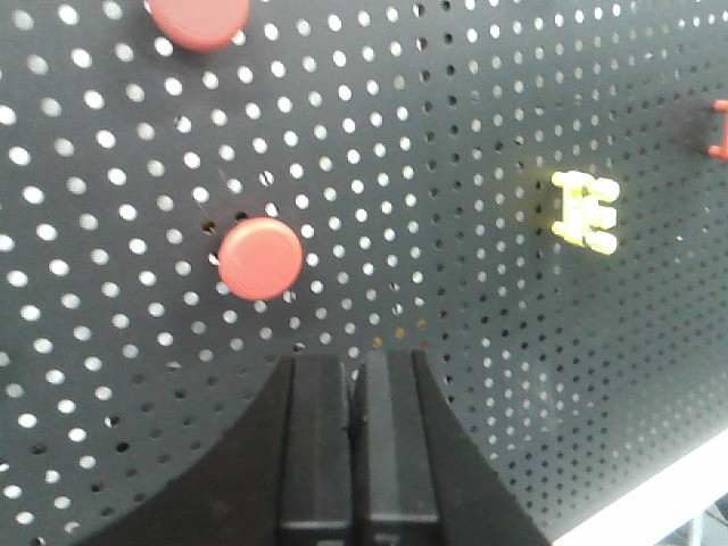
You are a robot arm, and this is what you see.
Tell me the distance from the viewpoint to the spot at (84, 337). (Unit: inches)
approx. 9.7 inches
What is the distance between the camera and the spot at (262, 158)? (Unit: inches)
approx. 10.2 inches
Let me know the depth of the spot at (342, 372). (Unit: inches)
approx. 4.1 inches
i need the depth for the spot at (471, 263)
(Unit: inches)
approx. 13.4 inches
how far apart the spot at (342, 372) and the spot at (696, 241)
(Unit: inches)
approx. 17.4 inches
